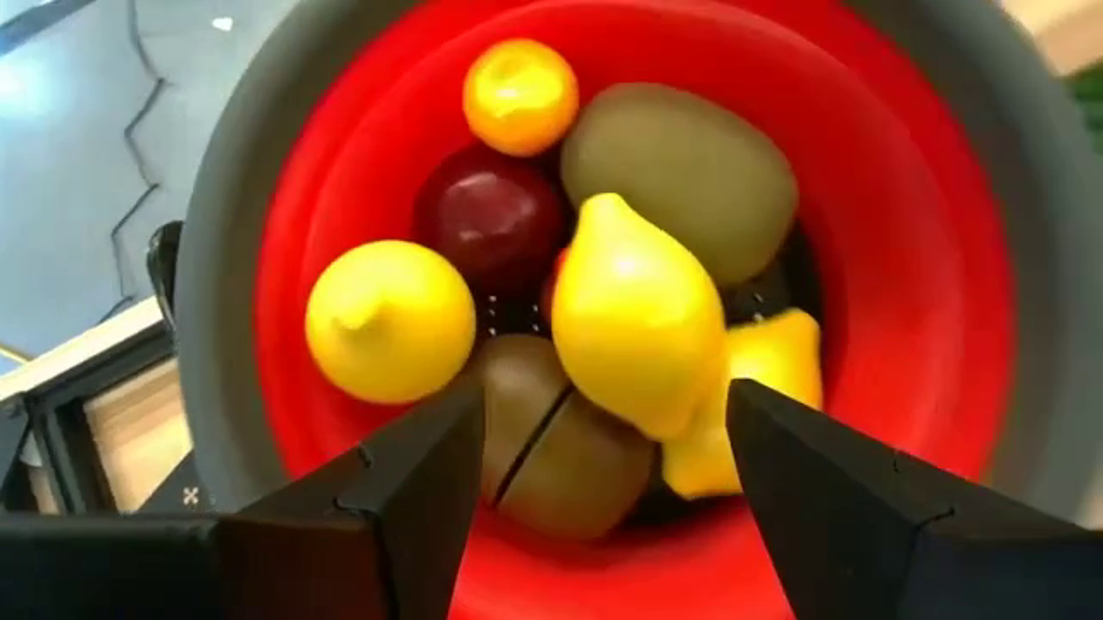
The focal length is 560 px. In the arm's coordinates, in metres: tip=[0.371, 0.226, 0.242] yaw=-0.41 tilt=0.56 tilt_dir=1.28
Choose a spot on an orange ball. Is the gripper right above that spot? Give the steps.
Orange ball: pixel (523, 95)
Where the gripper would land: (605, 416)
Offset right in the picture ≈ -0.020 m
Offset up in the picture ≈ 0.084 m
Picture right, in the arm's axes = (cos(yaw), sin(yaw)) = (cos(-0.41), sin(-0.41)) = (0.917, -0.399)
Picture up, in the arm's axes = (-sin(yaw), cos(yaw)) = (0.399, 0.917)
Move = offset right * picture right + offset up * picture up = -0.020 * (0.917, -0.399) + 0.084 * (0.399, 0.917) = (0.015, 0.085) m
Target = tip + move = (0.371, 0.226) + (0.015, 0.085) = (0.386, 0.311) m
Distance to move = sqrt(0.015^2 + 0.085^2) = 0.086 m
Lined up (within 0.02 m)? 0.086 >= 0.02, so no
